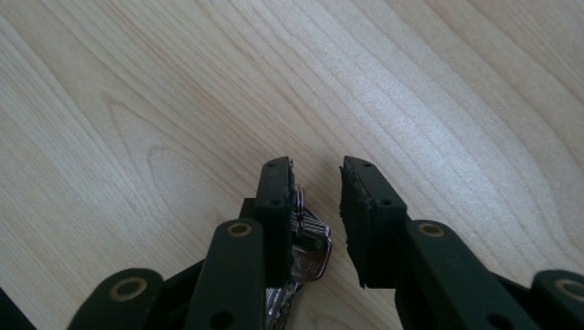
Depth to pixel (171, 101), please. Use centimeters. 13 cm
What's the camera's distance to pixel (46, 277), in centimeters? 14 cm
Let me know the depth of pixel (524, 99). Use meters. 0.11 m
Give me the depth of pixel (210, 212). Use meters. 0.13 m
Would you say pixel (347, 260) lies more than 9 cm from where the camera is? yep
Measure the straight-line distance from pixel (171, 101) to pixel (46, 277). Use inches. 4 in
